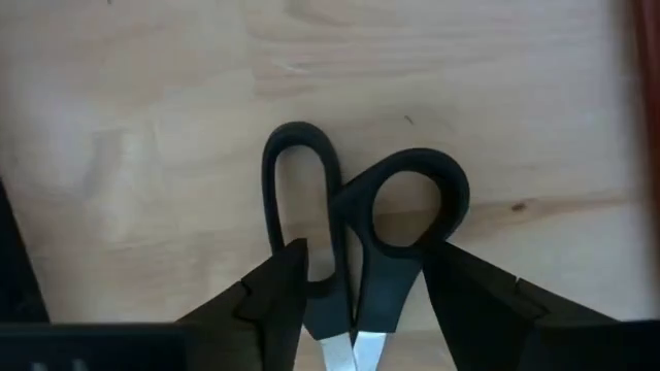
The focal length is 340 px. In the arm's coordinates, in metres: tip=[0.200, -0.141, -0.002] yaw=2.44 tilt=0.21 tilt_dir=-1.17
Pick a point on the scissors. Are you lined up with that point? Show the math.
Scissors: pixel (386, 292)
Spot straight below the gripper: (365, 238)
Offset right in the image: about 0.008 m
Offset up in the image: about -0.019 m
Image right, in the arm's axes = (cos(yaw), sin(yaw)) = (cos(2.44), sin(2.44)) = (-0.764, 0.645)
Image up, in the arm's axes = (-sin(yaw), cos(yaw)) = (-0.645, -0.764)
Move = offset right * image right + offset up * image up = 0.008 * (-0.764, 0.645) + (-0.019) * (-0.645, -0.764) = (0.006, 0.020) m
Goal = tip + move = (0.200, -0.141) + (0.006, 0.020) = (0.206, -0.121) m
Distance to move = sqrt(0.006^2 + 0.020^2) = 0.021 m
Lined up (within 0.02 m)? 0.021 >= 0.02, so no
